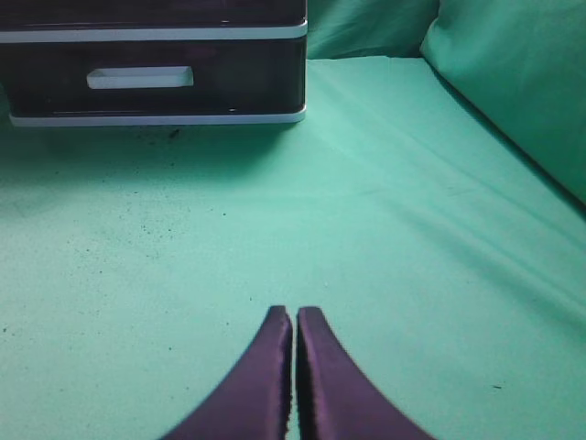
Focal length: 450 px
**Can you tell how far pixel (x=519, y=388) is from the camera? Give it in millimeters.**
Approximately 238 mm

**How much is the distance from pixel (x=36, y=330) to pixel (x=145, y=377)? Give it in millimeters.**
Approximately 83 mm

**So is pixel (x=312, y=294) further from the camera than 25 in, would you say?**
No

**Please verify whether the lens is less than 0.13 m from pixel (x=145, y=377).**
No

